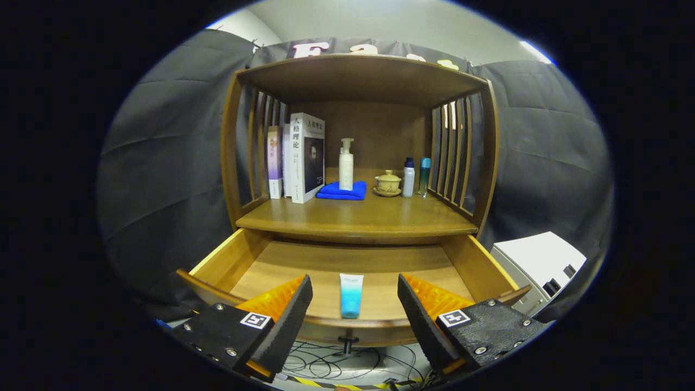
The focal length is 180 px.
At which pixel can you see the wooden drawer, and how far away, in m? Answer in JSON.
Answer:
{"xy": [478, 266], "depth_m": 0.257}

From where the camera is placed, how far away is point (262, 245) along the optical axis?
39.4cm

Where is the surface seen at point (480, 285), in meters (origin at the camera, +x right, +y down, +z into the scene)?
(0.241, 0.177, 0.229)

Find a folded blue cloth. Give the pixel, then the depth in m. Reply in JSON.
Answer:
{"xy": [336, 193], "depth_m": 0.494}

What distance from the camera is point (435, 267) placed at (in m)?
0.354

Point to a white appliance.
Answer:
[543,266]

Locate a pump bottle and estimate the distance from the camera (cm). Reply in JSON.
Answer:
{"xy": [346, 164], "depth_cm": 51.1}

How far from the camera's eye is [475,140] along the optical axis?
939 mm

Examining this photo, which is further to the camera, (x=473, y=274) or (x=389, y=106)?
(x=389, y=106)

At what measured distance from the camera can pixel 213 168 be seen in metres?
0.721

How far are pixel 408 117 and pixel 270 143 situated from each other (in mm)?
476

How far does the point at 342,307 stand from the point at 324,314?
0.114 ft

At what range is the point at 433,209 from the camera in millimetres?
418

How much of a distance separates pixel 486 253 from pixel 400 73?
44.8 cm

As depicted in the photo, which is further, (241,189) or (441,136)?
(241,189)

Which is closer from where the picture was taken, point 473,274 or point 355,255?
point 473,274

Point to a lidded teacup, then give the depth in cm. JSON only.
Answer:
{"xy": [387, 183], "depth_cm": 50.5}

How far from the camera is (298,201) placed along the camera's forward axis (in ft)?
1.480

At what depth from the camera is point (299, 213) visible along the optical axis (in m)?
0.386

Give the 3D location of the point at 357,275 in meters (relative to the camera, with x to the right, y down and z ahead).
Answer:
(0.011, 0.173, 0.342)

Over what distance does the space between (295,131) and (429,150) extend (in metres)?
0.473

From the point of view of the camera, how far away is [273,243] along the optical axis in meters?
0.431
